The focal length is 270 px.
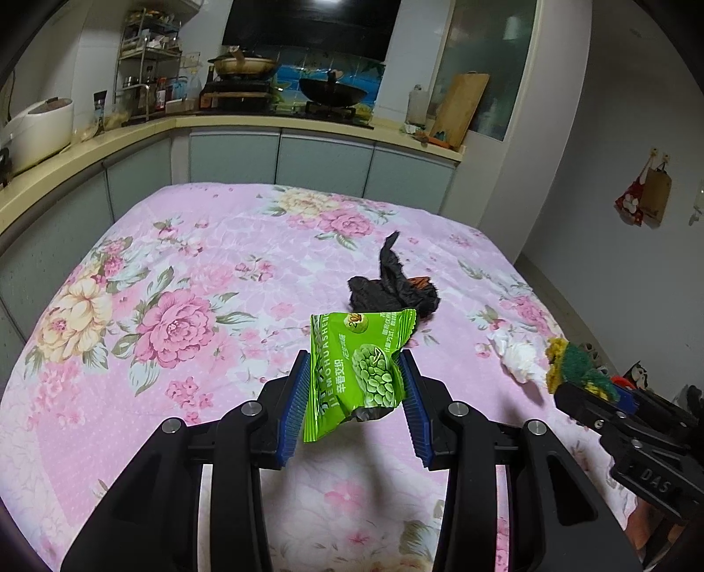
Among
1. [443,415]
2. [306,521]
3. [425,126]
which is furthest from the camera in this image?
[425,126]

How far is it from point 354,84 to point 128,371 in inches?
62.24

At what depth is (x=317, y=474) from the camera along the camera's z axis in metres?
0.136

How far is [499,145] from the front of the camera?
76.8 cm

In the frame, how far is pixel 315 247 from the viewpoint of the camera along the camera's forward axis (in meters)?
0.320

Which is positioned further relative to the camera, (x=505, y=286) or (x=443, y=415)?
(x=505, y=286)

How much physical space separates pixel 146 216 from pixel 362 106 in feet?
4.536

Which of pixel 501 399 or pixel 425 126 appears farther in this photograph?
pixel 425 126

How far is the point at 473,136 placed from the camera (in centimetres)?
90.0

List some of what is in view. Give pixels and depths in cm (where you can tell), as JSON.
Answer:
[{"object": "green snack packet", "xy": [359, 369], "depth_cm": 10.0}, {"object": "pink floral tablecloth", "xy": [175, 308], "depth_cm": 20.2}, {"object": "kitchen counter", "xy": [131, 131]}]

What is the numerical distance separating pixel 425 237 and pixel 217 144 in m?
0.874

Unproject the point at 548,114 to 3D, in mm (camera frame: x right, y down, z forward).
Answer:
(718, -652, 628)

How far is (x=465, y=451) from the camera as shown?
0.057 meters

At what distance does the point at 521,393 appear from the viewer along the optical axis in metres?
0.210

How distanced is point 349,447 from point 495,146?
1039 millimetres

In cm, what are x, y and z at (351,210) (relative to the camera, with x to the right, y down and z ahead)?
(0.0, -13.0, 41.7)

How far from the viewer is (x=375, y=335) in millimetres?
114

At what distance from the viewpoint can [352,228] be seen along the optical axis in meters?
0.374
